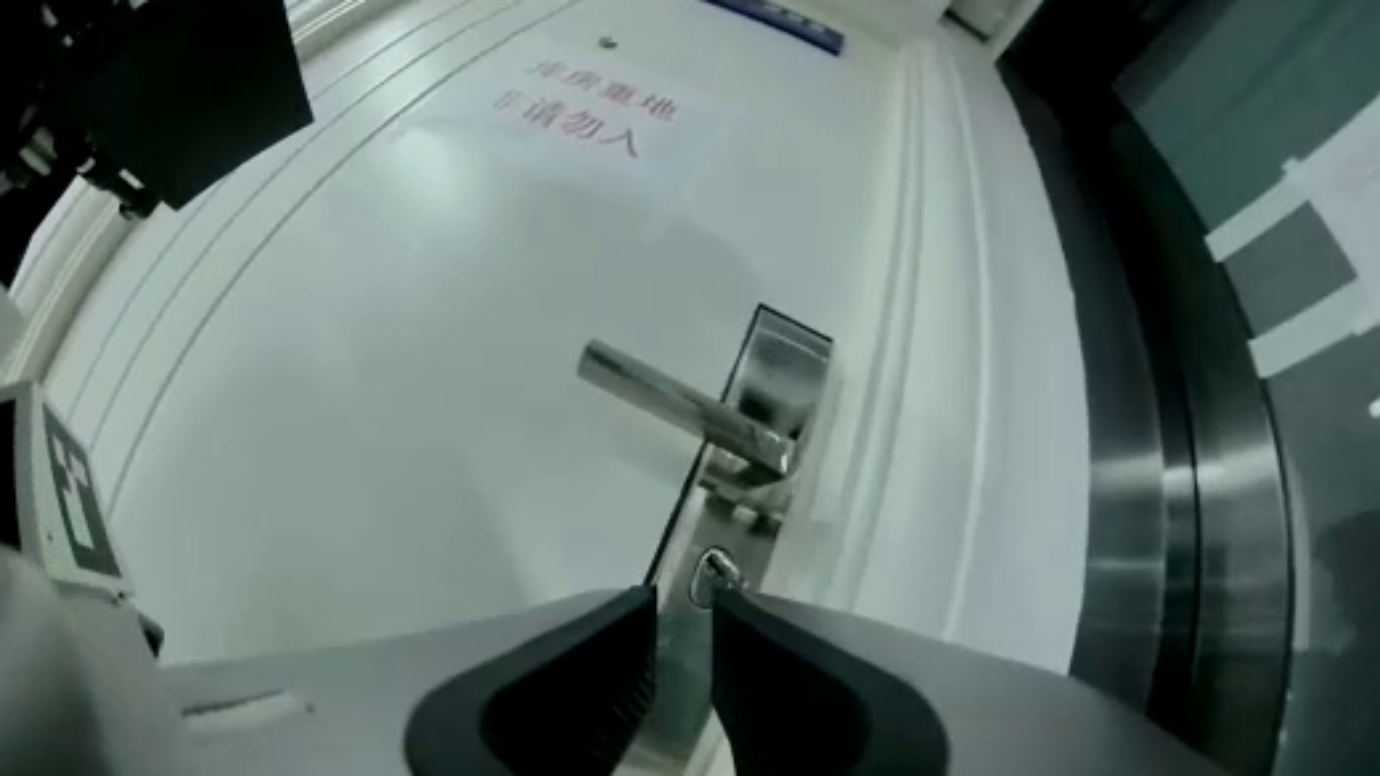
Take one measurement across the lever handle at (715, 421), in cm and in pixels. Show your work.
Real size: about 12.0 cm
Opposite edges: (584, 356), (792, 460)
Size in the image = sqrt((792 - 584)^2 + (460 - 356)^2) = 233 px
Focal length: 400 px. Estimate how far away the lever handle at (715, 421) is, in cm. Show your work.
Distance from the camera = focal length * real size / size in the image = 400 * 12.0 / 233 = 20.6 cm
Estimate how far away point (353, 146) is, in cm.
29.7
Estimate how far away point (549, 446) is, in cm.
24.7
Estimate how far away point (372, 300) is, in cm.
25.1
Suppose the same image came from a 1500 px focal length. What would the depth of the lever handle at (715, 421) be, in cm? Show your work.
Distance from the camera = focal length * real size / size in the image = 1500 * 12.0 / 233 = 77.3 cm
